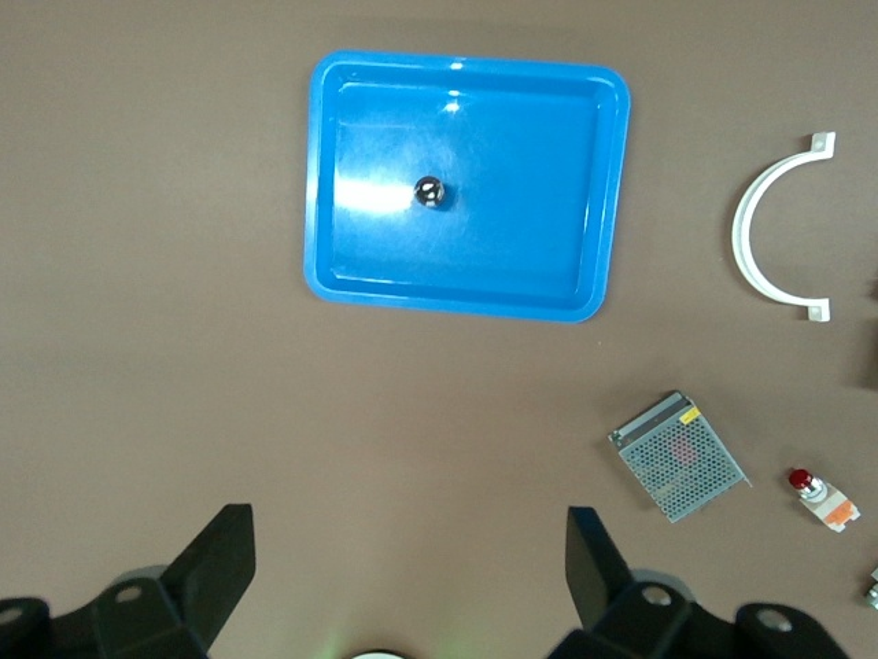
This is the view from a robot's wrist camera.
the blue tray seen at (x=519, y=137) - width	13.0 in
